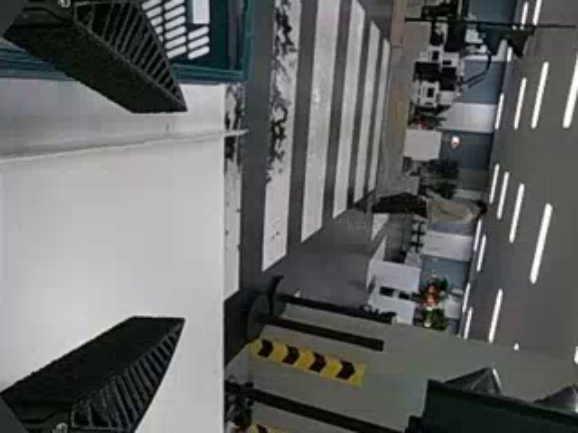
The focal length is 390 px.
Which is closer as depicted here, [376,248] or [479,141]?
[376,248]

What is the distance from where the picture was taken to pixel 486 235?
1124.3cm

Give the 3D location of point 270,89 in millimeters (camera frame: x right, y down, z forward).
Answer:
(-111, -786, 2429)

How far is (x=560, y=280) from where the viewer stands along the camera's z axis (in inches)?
178.99

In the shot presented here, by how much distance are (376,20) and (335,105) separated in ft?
6.044

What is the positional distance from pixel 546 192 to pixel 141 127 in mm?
6839

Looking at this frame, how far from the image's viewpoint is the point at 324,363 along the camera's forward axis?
8.281 ft

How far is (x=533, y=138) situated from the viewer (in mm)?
7248

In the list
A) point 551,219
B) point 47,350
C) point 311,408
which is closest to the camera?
point 47,350

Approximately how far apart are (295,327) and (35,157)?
7.745 ft

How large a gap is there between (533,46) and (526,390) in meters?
9.160

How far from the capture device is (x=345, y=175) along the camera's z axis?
14.658 ft

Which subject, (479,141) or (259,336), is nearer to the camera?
(259,336)

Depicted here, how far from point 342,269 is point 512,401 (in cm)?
359.7

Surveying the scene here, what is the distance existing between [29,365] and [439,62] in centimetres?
927.4

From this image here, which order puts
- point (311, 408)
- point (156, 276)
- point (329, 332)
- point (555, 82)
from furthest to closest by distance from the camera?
point (555, 82), point (329, 332), point (311, 408), point (156, 276)

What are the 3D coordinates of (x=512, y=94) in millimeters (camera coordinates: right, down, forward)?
(6408, -3514, 10637)

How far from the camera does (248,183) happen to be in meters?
2.378

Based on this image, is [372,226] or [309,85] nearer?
[309,85]

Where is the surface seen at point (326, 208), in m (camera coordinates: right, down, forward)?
(0.382, -0.082, 3.948)

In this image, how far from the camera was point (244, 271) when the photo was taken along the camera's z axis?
98.78 inches

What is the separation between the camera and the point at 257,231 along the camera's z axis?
8.469 feet

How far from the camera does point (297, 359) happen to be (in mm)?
2590
